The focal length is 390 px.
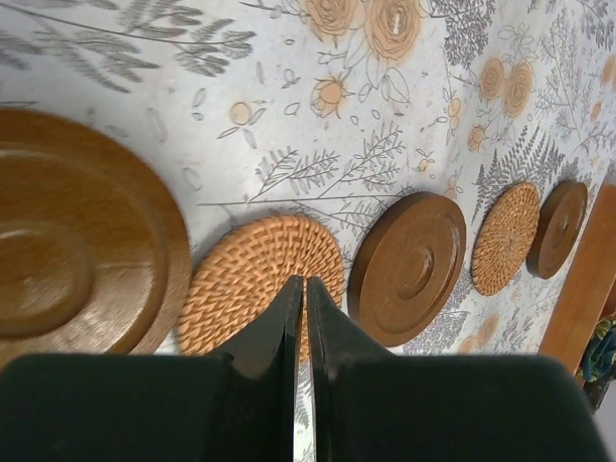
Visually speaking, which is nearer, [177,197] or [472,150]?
[177,197]

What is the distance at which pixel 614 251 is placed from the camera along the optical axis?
47.1 centimetres

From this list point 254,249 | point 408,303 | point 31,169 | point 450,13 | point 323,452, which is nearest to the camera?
point 323,452

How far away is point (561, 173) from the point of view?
1.279 feet

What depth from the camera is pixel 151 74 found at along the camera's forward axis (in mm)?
137

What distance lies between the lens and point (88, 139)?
124 mm

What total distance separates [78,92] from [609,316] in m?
0.654

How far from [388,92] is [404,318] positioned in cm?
15.2

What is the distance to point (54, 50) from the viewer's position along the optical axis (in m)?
0.119

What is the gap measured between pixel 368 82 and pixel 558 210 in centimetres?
29.1

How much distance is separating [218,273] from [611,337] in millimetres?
600

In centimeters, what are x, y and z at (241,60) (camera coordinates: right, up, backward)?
(-2.6, 6.7, -15.4)

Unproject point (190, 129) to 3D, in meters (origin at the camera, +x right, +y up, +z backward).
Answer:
(-0.045, 0.039, -0.151)

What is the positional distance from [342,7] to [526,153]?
0.763 ft

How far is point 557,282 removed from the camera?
495 millimetres

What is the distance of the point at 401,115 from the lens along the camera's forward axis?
0.220 meters

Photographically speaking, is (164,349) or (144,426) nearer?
(144,426)

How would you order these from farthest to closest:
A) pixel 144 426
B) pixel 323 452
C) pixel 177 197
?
pixel 177 197 → pixel 323 452 → pixel 144 426

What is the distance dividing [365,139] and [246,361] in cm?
16.2

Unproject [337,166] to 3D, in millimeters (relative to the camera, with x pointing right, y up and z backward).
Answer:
(15, 33, -203)

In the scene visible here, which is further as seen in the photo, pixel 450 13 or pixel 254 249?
pixel 450 13

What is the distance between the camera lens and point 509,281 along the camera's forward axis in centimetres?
39.6

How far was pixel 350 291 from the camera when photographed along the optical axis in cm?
23.7
